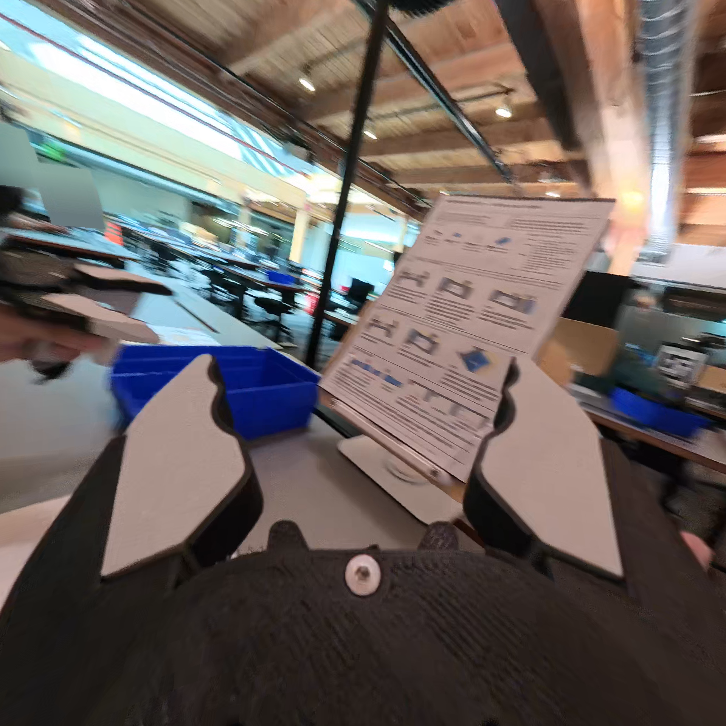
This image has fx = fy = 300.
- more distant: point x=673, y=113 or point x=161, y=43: Point x=161, y=43
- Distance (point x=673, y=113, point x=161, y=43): 5.49 m
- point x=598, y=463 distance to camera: 0.07 m
